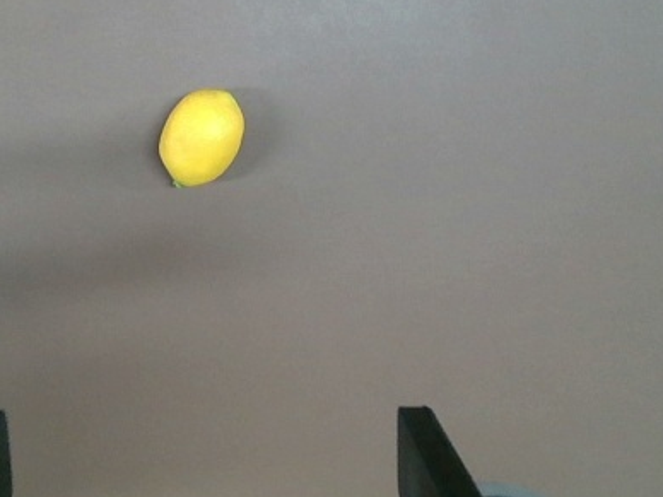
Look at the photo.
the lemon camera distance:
0.522 m.
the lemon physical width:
0.065 m.
